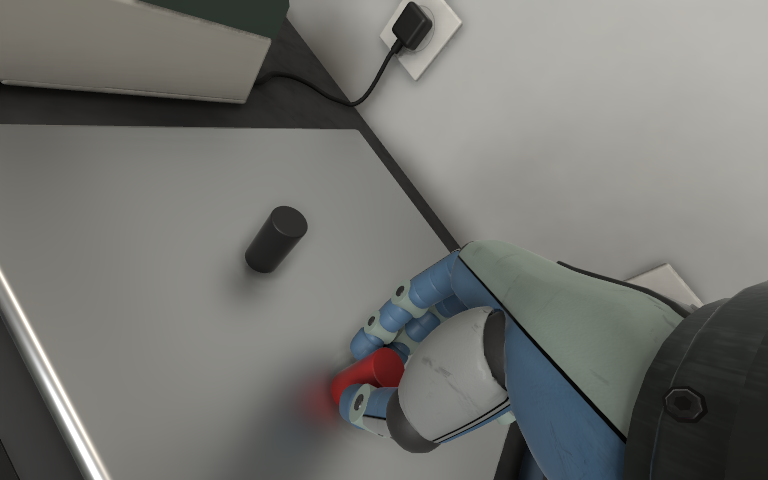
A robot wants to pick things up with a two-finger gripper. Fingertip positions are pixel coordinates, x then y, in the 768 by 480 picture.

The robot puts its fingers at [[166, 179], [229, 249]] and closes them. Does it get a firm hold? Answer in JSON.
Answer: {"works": false, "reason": "finger_hits_object"}

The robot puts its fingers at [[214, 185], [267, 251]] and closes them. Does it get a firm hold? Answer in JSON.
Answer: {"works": false, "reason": "finger_hits_object"}

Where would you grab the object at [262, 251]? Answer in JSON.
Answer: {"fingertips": [[236, 219], [294, 284]]}

